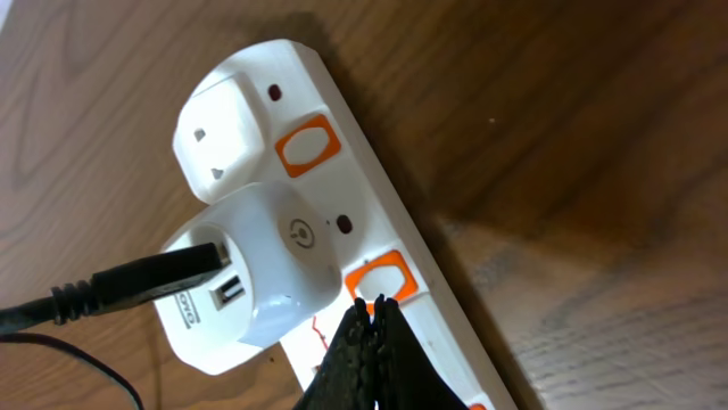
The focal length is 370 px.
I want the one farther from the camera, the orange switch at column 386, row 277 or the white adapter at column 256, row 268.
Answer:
The orange switch
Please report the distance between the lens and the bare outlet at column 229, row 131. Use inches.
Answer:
5.5 in
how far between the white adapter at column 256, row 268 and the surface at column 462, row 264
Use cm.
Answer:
7.2 cm
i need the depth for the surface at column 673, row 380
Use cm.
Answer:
10.5 cm
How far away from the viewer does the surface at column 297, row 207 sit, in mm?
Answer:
111 mm
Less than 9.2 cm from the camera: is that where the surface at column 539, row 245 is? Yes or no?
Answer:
No
